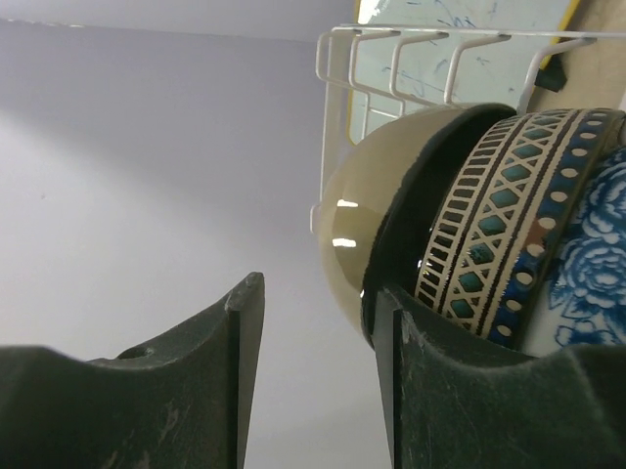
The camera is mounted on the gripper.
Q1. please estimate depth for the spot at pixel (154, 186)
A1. Roughly 614 millimetres.

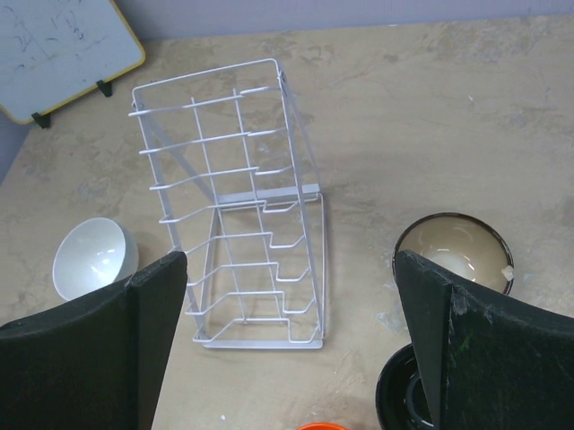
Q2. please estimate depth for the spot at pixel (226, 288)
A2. Roughly 471 millimetres.

